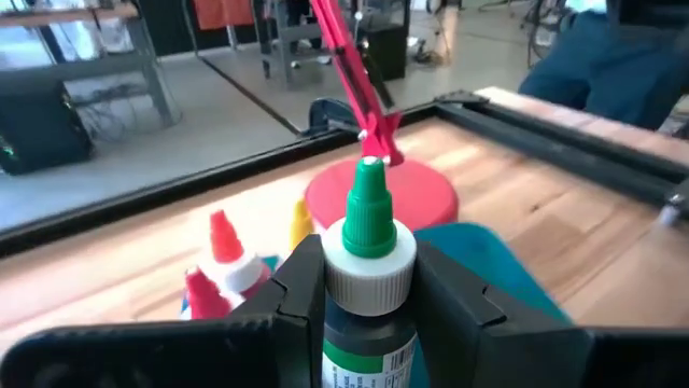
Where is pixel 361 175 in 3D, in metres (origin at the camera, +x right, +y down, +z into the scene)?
(0.004, -0.005, 0.086)

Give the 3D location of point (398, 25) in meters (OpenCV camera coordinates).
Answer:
(0.501, -1.646, 3.335)

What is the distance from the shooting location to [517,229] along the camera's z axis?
1.063 ft

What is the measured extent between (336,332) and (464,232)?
0.162m

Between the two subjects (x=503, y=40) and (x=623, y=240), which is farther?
(x=503, y=40)

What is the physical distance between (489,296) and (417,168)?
0.303 metres

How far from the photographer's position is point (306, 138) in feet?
1.495

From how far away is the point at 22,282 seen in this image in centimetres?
28.9

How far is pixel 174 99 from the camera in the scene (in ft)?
10.979

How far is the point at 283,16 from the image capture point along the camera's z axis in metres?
3.123

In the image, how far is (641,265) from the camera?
0.918 feet

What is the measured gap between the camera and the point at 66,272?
29.8cm

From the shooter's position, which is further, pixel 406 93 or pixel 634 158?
pixel 406 93

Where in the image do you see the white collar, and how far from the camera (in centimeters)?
[368,282], 8.6 centimeters

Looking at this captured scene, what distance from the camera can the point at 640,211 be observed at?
0.335 metres

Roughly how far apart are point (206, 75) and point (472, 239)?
14.250 feet

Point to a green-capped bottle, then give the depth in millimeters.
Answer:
[369,232], 88 millimeters

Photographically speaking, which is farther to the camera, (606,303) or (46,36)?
(46,36)

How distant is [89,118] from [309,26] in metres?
1.973
